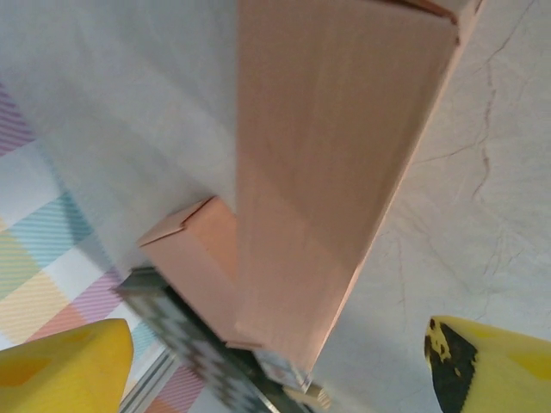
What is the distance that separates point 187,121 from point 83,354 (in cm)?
20.3

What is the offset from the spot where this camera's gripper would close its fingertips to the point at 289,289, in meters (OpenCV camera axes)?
(0.005, -0.006, 0.028)

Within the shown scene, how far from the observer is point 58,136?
1.239 feet

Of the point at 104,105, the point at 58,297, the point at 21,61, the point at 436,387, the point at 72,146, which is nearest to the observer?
the point at 436,387

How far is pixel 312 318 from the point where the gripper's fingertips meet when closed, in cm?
3.6

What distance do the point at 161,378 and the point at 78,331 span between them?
0.838 meters

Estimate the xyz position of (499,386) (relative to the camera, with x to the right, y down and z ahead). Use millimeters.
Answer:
(43, 34, 64)

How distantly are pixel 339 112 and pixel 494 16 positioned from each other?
10.3 centimetres

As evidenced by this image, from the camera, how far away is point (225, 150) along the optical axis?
248 mm

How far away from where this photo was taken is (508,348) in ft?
0.229

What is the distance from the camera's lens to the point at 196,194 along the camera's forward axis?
30.4 centimetres

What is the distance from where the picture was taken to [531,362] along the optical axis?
6.9 centimetres

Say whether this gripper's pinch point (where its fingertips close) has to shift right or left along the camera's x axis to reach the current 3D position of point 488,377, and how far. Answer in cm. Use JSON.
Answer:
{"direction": "right", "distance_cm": 4.2}

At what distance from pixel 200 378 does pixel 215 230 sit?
39.4 centimetres

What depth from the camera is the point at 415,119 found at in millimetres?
62

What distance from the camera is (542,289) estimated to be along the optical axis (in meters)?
0.183

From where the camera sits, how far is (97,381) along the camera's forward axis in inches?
3.05

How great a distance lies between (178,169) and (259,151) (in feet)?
0.729

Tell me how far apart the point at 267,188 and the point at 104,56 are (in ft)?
0.756

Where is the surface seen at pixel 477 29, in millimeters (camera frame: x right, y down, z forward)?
(80, -69, 130)

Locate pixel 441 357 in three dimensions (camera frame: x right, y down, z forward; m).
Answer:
(0.043, 0.038, 0.085)

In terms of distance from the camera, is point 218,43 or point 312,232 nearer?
point 312,232

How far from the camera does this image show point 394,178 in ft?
0.237

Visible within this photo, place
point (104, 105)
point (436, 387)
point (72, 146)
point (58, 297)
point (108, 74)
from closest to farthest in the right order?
point (436, 387)
point (108, 74)
point (104, 105)
point (72, 146)
point (58, 297)

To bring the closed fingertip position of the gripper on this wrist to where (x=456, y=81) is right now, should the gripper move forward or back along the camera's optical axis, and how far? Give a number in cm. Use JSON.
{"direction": "forward", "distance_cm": 5.1}

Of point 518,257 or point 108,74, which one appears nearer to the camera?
point 518,257

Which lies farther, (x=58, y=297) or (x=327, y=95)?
(x=58, y=297)
